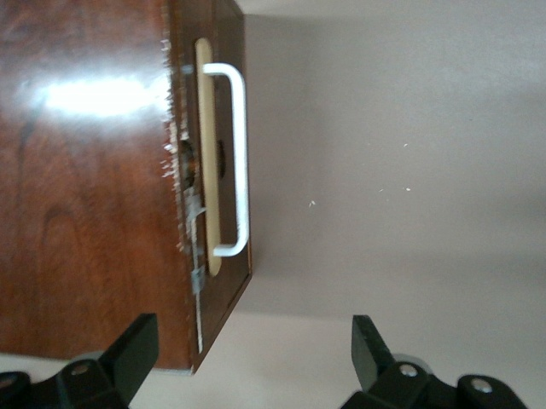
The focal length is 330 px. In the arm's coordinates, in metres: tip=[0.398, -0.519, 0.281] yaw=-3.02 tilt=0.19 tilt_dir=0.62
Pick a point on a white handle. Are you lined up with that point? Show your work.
White handle: at (213, 68)
Going straight down, the gripper lands at: (304, 215)
Offset right in the picture ≈ -0.060 m
Offset up in the picture ≈ 0.156 m
Picture right, in the arm's axes = (cos(yaw), sin(yaw)) = (cos(-3.02), sin(-3.02)) = (-0.993, -0.121)
Picture up, in the arm's axes = (-sin(yaw), cos(yaw)) = (0.121, -0.993)
Move = offset right × picture right + offset up × picture up = -0.060 × (-0.993, -0.121) + 0.156 × (0.121, -0.993) = (0.078, -0.148) m
New position = tip + move = (0.398, -0.519) + (0.078, -0.148) = (0.476, -0.667) m
Length of the move = √(0.078² + (-0.148)²) = 0.167 m
Lined up (within 0.02 m)? 0.167 ≥ 0.02, so no
